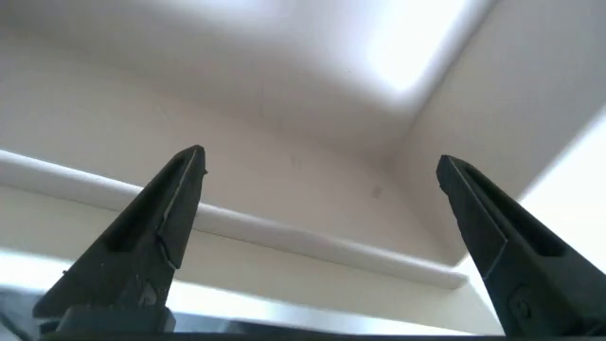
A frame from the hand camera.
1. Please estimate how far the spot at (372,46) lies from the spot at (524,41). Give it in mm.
About 99 mm.
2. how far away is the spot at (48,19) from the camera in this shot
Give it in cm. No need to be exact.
20 cm or so.
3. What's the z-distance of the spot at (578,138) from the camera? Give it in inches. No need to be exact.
6 in.
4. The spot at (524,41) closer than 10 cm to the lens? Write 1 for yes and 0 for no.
0
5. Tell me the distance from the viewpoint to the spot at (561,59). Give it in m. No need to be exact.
I'd estimate 0.17 m.
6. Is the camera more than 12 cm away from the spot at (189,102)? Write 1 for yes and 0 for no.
1
